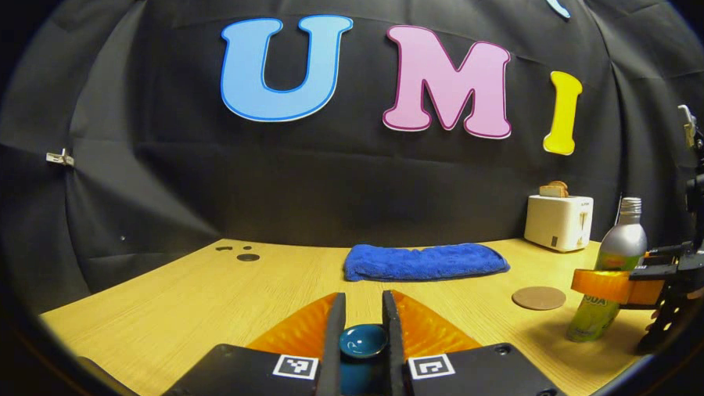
(1) Is the gap between the camera and the teacup lid @ (363, 341) smaller than 20 centimetres? Return a boolean.
Solution: True
(2) Give me the range from the camera to the spot at pixel (167, 204). Reply in plain English.
Solution: The z-distance from the camera to the spot at pixel (167, 204) is 53.6 centimetres.
(3) Along the viewing direction, how far away is the spot at pixel (181, 49)? Reply in plain English.
Solution: Looking through the camera, the spot at pixel (181, 49) is about 42.8 centimetres away.
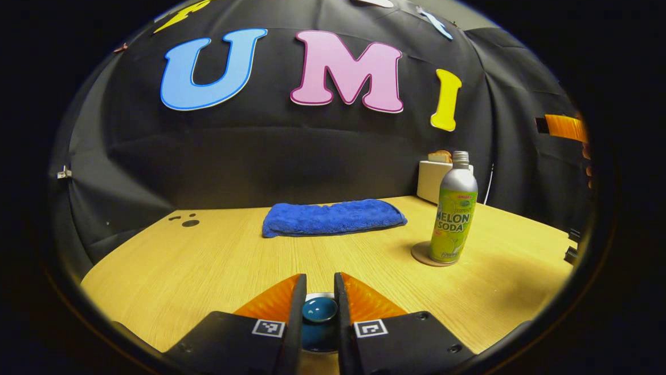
(4) Is the gap between the camera and the bottle @ (454, 211) smaller than 31 centimetres? Return a boolean.
Solution: True
(5) Give me the range from the camera to the coaster @ (421, 254). Reply in plain English.
Solution: The z-distance from the camera to the coaster @ (421, 254) is 26.3 centimetres.
(6) Along the viewing direction, how far away is the lid @ (319, 311)? Reply in plain English.
Solution: Looking through the camera, the lid @ (319, 311) is about 9.1 centimetres away.
